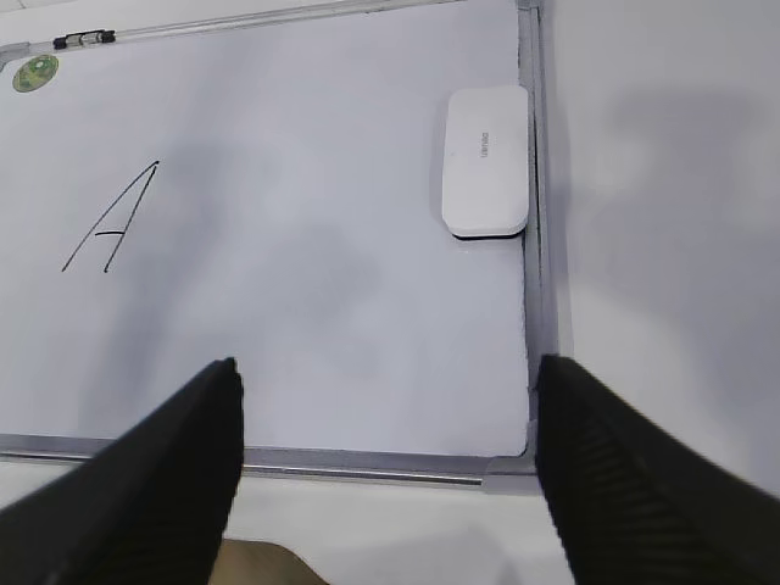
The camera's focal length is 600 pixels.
How broad is the white eraser at (485,143)? Round it.
6cm
I'd like the distance from the camera to the white eraser at (485,143). Round it.
44cm
